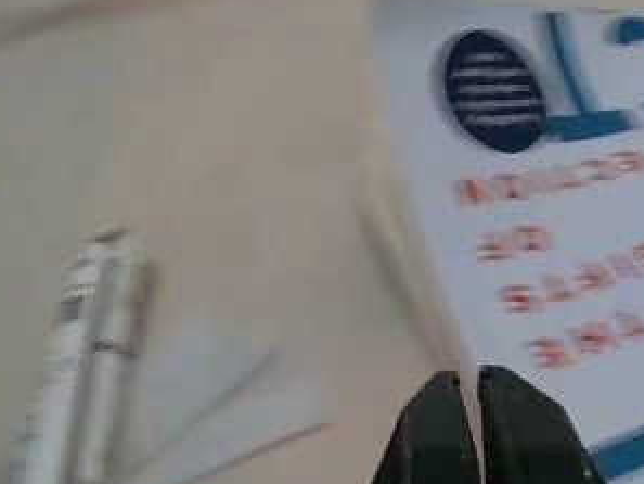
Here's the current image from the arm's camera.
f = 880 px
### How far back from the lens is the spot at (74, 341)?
25.8 cm

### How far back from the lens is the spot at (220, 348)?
26.2 cm

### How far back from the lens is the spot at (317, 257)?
27.5 cm

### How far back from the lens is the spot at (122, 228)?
32.2 cm

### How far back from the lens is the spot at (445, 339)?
21.8 cm

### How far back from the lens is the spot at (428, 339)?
23.3 cm

